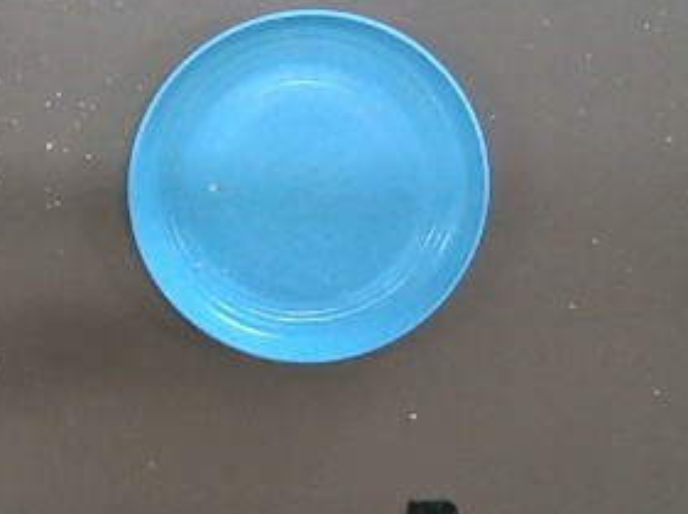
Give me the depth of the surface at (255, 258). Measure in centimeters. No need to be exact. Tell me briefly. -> From where the picture was taken, the surface at (255, 258) is about 55 centimeters away.
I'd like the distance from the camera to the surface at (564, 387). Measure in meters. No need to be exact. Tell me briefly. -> Along the camera's viewing axis, the surface at (564, 387) is 0.61 meters out.
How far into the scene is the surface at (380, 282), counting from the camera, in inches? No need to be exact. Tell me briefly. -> The depth of the surface at (380, 282) is 22 inches.
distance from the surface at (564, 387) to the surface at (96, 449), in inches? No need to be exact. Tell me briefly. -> The distance separating the surface at (564, 387) and the surface at (96, 449) is roughly 11 inches.
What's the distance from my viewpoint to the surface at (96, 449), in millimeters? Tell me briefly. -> The range from the camera to the surface at (96, 449) is 571 millimeters.
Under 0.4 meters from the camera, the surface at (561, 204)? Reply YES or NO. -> NO.
